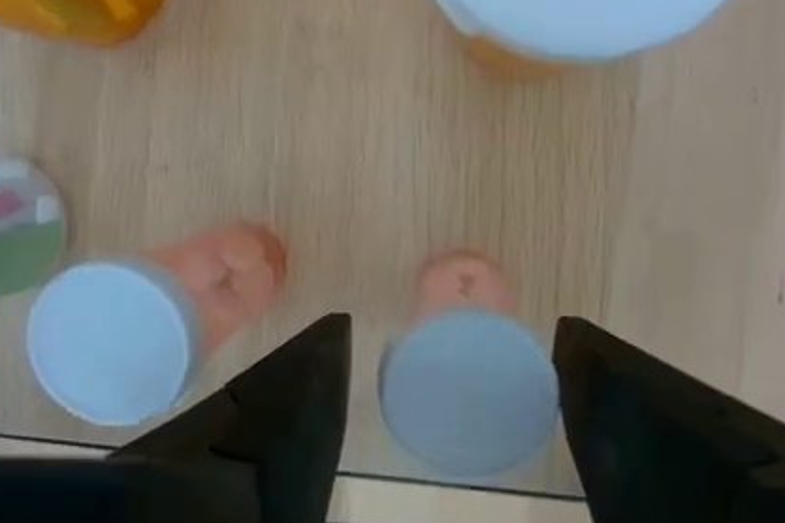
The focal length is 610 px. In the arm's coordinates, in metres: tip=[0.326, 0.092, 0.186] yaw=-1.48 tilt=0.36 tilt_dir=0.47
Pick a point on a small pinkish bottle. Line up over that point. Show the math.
Small pinkish bottle: pixel (465, 388)
Spot straight below the gripper: (456, 346)
Gap right in the picture ~ 0.003 m
Gap up in the picture ~ 0.000 m
Picture right, in the arm's axes = (cos(yaw), sin(yaw)) = (cos(-1.48), sin(-1.48)) = (0.091, -0.996)
Picture up, in the arm's axes = (-sin(yaw), cos(yaw)) = (0.996, 0.091)
Move = gap right * picture right + gap up * picture up = 0.003 * (0.091, -0.996) + 0.000 * (0.996, 0.091) = (0.000, -0.003) m
Target = tip + move = (0.326, 0.092) + (0.000, -0.003) = (0.326, 0.089) m
Length of the move = sqrt(0.000**2 + (-0.003)**2) = 0.003 m
Lined up to begin with (within 0.02 m)? 0.003 < 0.02, so yes
